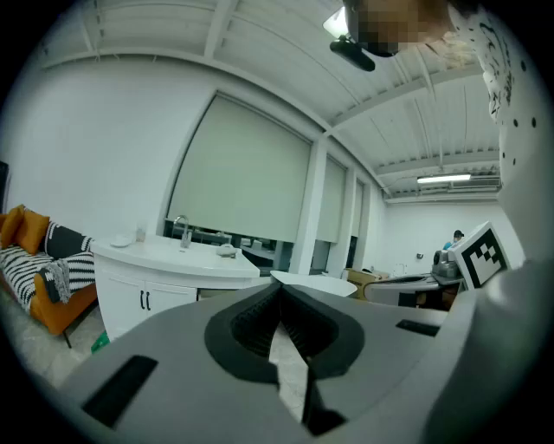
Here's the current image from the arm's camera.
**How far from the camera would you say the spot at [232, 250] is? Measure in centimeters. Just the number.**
105.1

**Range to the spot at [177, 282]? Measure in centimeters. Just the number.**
57.3

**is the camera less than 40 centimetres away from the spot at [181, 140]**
no

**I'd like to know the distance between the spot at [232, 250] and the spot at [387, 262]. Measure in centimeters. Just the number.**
443.8

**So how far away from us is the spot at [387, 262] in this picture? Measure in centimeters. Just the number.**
322.3

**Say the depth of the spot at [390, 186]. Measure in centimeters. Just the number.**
307.7

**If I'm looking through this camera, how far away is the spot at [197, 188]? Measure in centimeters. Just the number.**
116.0

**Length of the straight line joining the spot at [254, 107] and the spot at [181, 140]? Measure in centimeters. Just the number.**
107.4

